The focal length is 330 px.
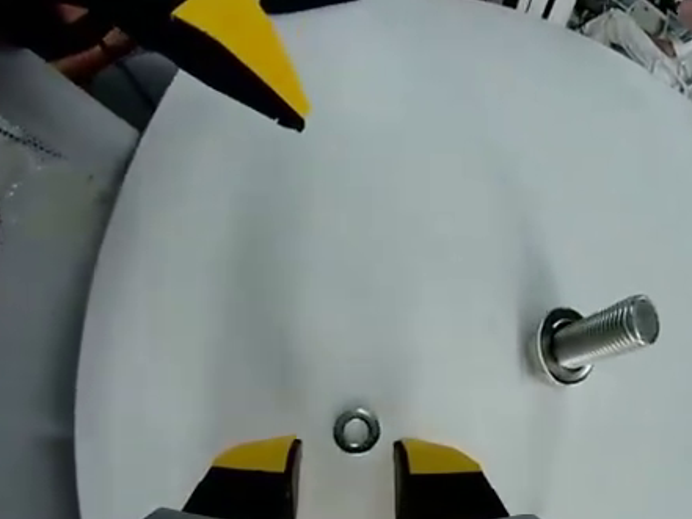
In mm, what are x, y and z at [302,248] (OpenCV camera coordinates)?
(-21, -5, 156)

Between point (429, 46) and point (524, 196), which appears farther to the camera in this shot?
point (429, 46)

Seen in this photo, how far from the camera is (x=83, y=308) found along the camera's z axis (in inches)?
5.83

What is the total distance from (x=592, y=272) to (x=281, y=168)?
0.186 m

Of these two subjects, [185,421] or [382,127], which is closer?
[185,421]

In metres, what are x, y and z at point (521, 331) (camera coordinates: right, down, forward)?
(0.084, 0.032, 0.140)

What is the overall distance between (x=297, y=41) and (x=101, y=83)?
16.1 cm

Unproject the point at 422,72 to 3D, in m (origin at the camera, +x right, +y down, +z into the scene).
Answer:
(0.058, -0.142, 0.219)

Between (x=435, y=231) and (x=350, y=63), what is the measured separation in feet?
0.504

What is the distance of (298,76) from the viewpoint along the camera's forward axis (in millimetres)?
214

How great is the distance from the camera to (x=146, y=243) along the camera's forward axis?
0.158 metres

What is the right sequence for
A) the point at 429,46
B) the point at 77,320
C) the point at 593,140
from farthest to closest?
the point at 429,46
the point at 593,140
the point at 77,320

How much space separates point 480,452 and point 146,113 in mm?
307

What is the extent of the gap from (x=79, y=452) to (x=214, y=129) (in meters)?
0.209

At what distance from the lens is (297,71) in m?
0.218

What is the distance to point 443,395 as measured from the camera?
0.128 meters

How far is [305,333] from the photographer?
0.140 meters

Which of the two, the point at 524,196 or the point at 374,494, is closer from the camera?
the point at 374,494

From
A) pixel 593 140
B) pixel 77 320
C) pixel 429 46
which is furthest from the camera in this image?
pixel 429 46

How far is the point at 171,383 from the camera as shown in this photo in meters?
0.129

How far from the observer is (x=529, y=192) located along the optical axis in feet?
0.571

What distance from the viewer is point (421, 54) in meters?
0.232

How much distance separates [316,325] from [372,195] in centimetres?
7.3
